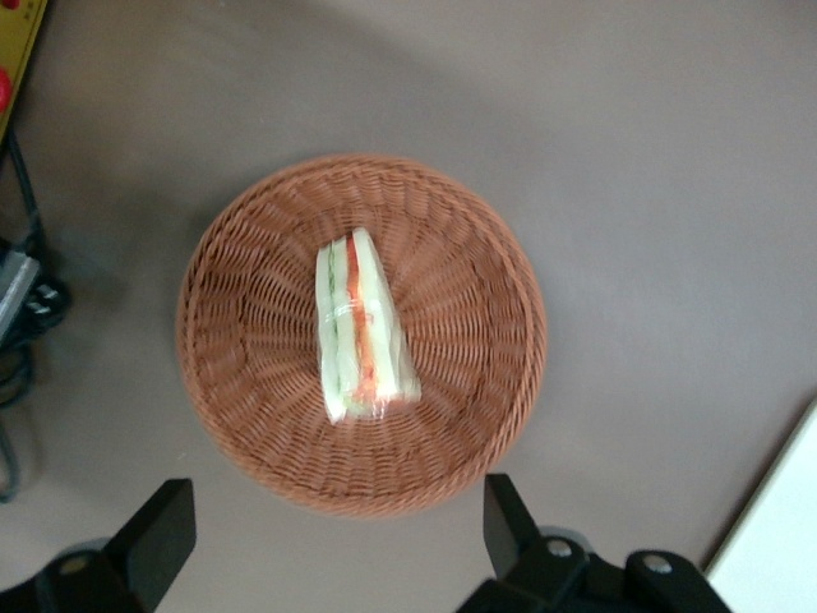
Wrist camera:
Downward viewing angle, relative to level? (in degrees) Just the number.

81

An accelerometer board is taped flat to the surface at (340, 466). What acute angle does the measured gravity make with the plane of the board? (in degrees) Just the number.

34

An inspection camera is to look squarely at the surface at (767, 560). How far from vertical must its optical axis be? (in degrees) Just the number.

2

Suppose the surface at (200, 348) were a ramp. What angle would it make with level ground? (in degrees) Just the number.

57

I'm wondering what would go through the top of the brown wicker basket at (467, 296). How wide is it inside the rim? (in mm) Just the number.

274

